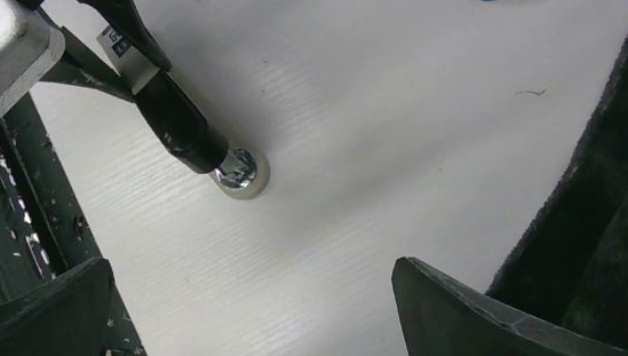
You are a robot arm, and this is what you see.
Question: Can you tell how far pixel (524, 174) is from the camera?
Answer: ~323 millimeters.

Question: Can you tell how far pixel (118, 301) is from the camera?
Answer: ~356 millimeters.

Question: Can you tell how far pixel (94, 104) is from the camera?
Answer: ~361 millimeters.

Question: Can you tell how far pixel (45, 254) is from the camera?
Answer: ~350 millimeters.

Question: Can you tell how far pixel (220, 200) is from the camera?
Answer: ~342 millimeters.

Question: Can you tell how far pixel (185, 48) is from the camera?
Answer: ~358 millimeters.

